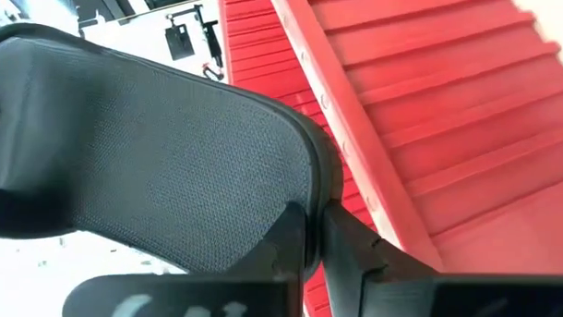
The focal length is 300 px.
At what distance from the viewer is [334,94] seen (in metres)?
0.164

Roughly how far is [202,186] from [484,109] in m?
0.172

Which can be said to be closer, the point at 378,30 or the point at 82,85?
the point at 82,85

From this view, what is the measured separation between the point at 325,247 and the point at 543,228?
0.468ft

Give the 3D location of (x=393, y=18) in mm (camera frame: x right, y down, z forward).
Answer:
(76, -95, 202)

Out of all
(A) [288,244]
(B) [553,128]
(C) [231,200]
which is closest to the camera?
(A) [288,244]

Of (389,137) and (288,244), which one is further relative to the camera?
(389,137)

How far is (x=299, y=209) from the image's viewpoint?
0.312 ft

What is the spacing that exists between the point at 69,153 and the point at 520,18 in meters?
0.315

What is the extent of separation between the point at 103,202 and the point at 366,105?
149 mm

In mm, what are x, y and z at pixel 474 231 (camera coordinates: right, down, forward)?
(99, 37, 148)

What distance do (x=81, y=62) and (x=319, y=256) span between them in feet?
0.487

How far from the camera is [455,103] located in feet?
0.590

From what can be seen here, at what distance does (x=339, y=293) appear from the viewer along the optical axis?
0.247 ft

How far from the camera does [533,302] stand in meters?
0.035

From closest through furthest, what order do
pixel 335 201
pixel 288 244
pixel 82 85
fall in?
pixel 288 244 → pixel 335 201 → pixel 82 85

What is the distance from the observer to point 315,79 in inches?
6.91

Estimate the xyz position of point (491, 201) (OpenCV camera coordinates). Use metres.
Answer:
(0.113, 0.023, 0.156)

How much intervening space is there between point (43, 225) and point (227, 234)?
10.7 cm

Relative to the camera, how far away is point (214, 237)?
0.414ft

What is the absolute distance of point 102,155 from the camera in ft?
0.495

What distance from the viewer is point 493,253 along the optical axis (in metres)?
0.145

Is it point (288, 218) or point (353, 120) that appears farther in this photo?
point (353, 120)
